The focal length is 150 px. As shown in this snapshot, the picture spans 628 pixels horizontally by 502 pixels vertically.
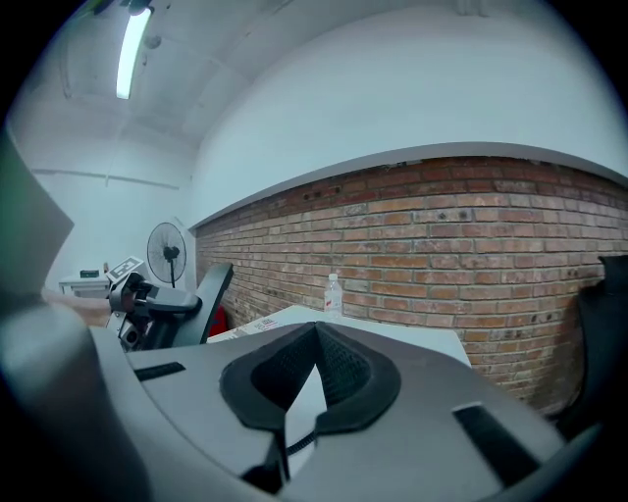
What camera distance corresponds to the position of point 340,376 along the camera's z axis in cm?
7.1

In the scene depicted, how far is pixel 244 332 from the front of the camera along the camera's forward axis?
1.500ft

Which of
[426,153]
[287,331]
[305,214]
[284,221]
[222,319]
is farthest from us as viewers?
[222,319]

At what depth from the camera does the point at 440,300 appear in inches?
18.30

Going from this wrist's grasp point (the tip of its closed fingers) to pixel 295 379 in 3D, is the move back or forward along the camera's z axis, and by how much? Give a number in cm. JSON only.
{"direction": "back", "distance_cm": 2.9}

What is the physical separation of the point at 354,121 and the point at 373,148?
185 mm

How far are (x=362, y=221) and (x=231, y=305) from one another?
1.464 m

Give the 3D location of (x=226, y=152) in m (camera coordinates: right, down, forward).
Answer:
(-0.908, -0.998, 1.219)

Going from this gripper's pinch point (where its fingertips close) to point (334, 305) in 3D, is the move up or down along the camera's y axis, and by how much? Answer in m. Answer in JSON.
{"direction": "down", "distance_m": 0.158}

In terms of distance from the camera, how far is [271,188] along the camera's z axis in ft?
2.712

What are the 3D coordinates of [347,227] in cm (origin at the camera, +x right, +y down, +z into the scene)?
(15.6, -10.6, 69.4)

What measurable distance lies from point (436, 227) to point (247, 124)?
159.2 cm

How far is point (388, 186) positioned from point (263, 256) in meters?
0.892

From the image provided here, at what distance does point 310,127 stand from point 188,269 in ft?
9.049

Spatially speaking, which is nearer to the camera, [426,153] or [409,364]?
[409,364]

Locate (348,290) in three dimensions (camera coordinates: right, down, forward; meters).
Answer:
(0.160, 0.194, 0.682)

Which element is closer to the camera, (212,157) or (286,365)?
(286,365)

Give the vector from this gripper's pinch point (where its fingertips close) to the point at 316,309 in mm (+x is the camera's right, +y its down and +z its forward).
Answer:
(14, 273, 674)

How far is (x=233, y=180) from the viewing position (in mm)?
1065

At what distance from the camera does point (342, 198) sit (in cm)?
70.8

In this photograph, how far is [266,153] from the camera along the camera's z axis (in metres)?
0.830

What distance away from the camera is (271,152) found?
2.636ft

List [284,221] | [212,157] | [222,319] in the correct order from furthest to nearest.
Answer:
[212,157] > [222,319] > [284,221]

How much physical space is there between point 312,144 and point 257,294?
106.1 centimetres

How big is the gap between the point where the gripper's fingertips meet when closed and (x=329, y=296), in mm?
467

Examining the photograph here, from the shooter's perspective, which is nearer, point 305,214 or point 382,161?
point 382,161

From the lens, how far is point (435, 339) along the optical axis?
402 mm
